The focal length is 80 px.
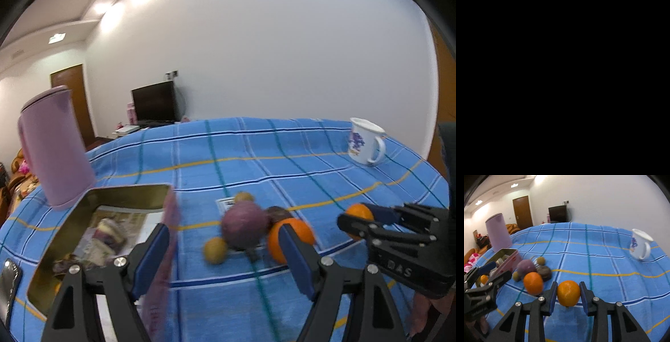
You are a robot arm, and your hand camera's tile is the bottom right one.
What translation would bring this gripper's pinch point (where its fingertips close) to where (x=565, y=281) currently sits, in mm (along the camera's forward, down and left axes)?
(-17, -10, 4)

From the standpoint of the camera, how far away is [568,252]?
0.262 meters

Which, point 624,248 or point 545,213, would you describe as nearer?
point 624,248

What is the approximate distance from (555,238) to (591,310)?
0.337 metres

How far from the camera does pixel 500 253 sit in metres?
0.263

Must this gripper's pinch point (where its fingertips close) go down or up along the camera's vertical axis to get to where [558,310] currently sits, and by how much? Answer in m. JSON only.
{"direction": "down", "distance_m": 0.049}

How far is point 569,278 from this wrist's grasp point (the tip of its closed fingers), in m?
0.052

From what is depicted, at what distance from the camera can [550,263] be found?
229mm

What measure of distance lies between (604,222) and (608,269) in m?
1.278

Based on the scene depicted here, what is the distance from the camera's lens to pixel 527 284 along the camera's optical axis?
0.129 metres

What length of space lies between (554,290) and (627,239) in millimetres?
380

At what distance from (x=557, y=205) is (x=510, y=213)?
291.3 cm

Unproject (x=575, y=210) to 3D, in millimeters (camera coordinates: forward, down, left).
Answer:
(1436, -1152, -155)

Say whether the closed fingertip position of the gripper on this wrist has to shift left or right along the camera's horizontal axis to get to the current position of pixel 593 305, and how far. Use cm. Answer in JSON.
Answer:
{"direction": "right", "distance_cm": 2.5}

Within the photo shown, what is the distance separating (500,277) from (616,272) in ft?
0.833

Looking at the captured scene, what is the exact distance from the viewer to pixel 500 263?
0.689 ft

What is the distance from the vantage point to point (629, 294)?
12.7 centimetres

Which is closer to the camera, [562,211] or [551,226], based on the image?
[551,226]

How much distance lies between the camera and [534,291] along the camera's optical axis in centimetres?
12.9

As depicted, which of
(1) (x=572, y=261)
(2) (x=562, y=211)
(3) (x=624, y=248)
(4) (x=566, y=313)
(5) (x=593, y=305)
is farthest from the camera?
(2) (x=562, y=211)

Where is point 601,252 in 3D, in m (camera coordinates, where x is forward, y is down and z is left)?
(0.257, -0.039, -0.115)

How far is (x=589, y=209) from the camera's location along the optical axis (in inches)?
46.66

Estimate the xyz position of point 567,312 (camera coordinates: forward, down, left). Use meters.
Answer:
(0.121, 0.087, 0.002)

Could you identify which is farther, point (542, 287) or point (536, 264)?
point (536, 264)

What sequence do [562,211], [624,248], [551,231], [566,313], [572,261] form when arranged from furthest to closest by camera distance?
1. [562,211]
2. [551,231]
3. [624,248]
4. [572,261]
5. [566,313]

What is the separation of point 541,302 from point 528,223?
468.7cm

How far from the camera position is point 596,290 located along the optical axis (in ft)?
0.490
